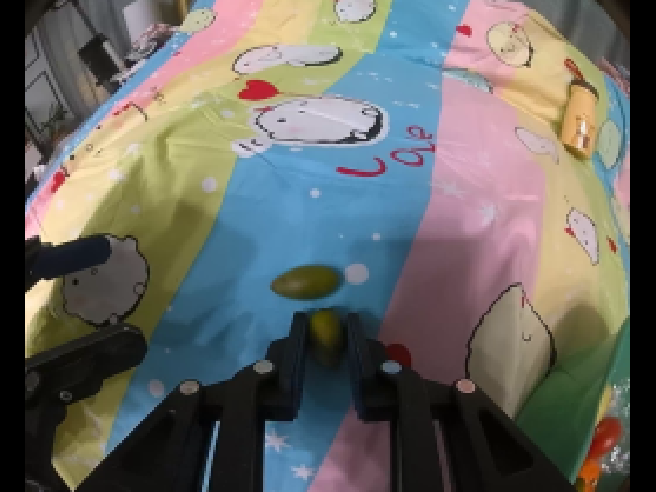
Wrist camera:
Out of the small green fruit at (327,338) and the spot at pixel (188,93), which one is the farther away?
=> For the small green fruit at (327,338) versus the spot at pixel (188,93), the deeper object is the spot at pixel (188,93).
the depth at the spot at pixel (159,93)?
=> The z-distance from the camera to the spot at pixel (159,93) is 9.6 inches.
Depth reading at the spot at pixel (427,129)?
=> From the lens, the spot at pixel (427,129) is about 7.4 inches away.
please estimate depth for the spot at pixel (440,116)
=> The distance between the camera and the spot at pixel (440,116) comes out to 8.1 inches.
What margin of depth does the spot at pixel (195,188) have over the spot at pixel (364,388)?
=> Relative to the spot at pixel (364,388), the spot at pixel (195,188) is further back by 3.3 inches.
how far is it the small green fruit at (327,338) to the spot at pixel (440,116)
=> Taking depth into account, the small green fruit at (327,338) and the spot at pixel (440,116) are 9.0 inches apart.
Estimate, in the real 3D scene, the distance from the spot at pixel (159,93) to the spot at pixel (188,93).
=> Measured point to point, the spot at pixel (159,93) and the spot at pixel (188,93) are 2.2 inches apart.
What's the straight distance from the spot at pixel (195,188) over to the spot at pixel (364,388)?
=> The Euclidean distance from the spot at pixel (195,188) to the spot at pixel (364,388) measures 6.3 inches.
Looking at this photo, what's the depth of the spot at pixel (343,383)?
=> The camera is separated from the spot at pixel (343,383) by 4.3 inches.
